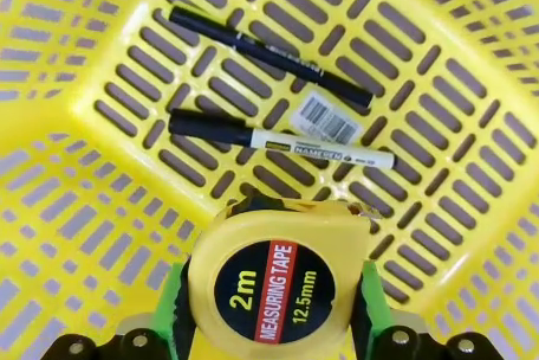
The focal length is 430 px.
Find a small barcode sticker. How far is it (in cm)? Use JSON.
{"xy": [320, 122], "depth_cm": 25.5}
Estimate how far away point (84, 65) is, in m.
0.244
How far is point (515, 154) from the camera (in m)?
0.253
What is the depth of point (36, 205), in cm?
18.6
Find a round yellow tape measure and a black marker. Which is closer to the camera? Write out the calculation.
Round yellow tape measure: at (274, 288), depth ≈ 13.0 cm
Black marker: at (270, 56), depth ≈ 24.1 cm
Compare the depths: 13.0 < 24.1
Answer: round yellow tape measure
